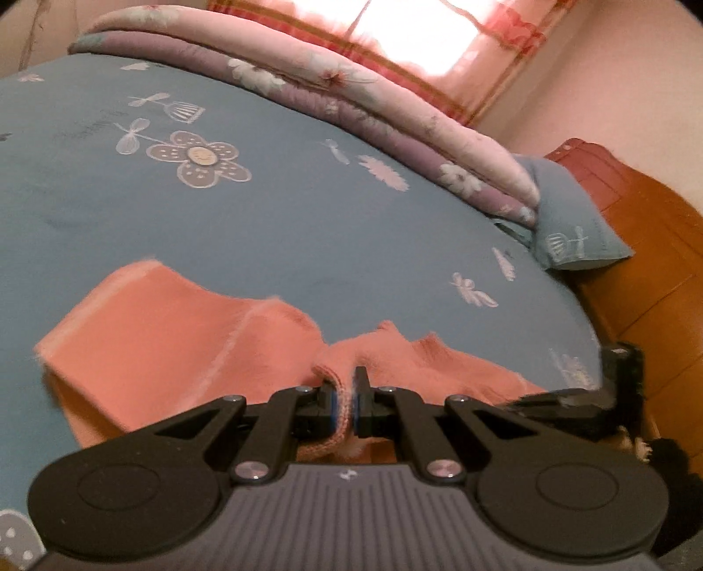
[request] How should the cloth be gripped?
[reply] Gently pinch a raised fold
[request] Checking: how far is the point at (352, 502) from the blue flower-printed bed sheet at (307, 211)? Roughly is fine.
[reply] 469 millimetres
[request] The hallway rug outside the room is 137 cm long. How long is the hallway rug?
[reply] The hallway rug is 137 cm long.
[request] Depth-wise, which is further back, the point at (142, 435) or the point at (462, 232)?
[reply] the point at (462, 232)
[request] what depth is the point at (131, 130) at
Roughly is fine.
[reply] 400 millimetres
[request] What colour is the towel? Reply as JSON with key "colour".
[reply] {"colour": "orange"}
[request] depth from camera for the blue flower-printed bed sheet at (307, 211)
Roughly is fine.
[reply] 486 millimetres
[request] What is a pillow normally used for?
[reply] Resting the head
